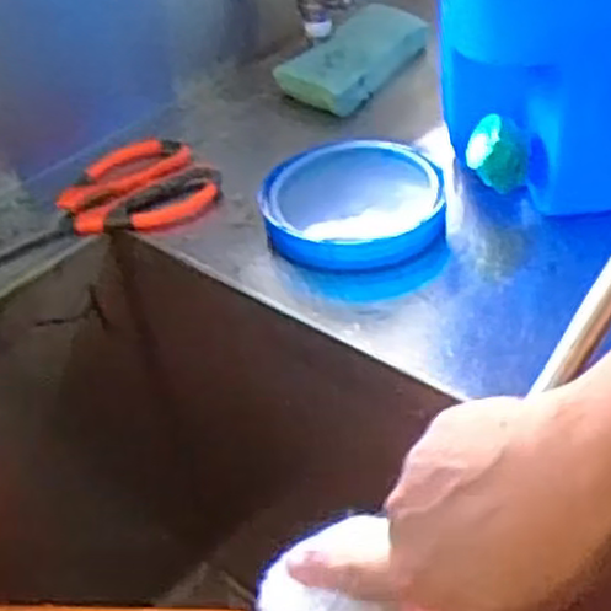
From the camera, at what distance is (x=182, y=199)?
671mm

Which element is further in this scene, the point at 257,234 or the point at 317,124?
the point at 317,124

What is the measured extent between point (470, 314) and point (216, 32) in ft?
1.181

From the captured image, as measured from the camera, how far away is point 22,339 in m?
0.662

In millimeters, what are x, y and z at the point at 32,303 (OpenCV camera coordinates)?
(-171, -2, 631)

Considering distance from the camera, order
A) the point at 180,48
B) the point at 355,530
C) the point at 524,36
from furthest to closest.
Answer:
the point at 180,48 → the point at 524,36 → the point at 355,530

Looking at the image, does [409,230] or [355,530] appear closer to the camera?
[355,530]

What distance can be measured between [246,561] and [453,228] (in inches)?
15.35

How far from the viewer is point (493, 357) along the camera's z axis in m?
0.531

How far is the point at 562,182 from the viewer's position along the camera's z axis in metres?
0.599

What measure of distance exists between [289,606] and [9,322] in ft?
0.975

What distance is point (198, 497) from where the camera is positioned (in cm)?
84.4

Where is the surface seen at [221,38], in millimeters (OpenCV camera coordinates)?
(-67, -220, 791)

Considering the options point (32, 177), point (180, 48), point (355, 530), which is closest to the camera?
point (355, 530)

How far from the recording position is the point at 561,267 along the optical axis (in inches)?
23.20

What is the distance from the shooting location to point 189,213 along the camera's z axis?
66.0 centimetres

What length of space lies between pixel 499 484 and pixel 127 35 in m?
0.501

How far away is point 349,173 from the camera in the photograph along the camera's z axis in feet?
2.162

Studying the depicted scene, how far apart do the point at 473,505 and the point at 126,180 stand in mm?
417

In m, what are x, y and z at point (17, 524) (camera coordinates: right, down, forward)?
(-0.242, 0.186, 0.854)

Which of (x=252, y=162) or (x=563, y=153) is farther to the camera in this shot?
(x=252, y=162)

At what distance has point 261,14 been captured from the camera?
81.3cm

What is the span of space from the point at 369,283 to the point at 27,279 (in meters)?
0.214
